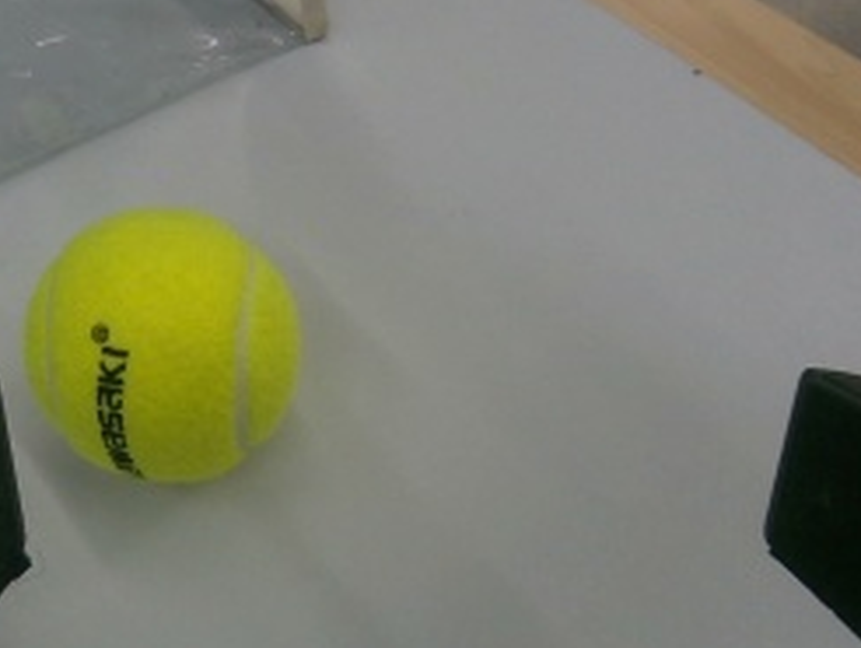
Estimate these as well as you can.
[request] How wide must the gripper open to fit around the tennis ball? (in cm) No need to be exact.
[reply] approx. 6 centimeters
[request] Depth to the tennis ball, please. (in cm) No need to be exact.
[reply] approx. 16 centimeters
